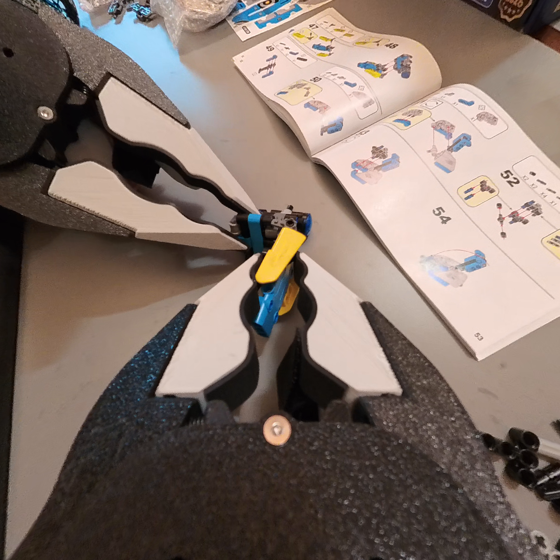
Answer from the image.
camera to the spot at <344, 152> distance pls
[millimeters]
182 mm

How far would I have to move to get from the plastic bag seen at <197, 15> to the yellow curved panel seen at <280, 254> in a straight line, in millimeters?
338 mm

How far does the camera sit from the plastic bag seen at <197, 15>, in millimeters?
270 mm

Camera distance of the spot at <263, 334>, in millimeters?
132 mm

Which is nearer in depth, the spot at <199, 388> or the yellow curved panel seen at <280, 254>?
the spot at <199, 388>

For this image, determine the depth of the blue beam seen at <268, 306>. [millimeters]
121 mm

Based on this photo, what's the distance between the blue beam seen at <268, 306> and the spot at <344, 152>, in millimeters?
139 mm

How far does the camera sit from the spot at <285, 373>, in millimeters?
144 mm

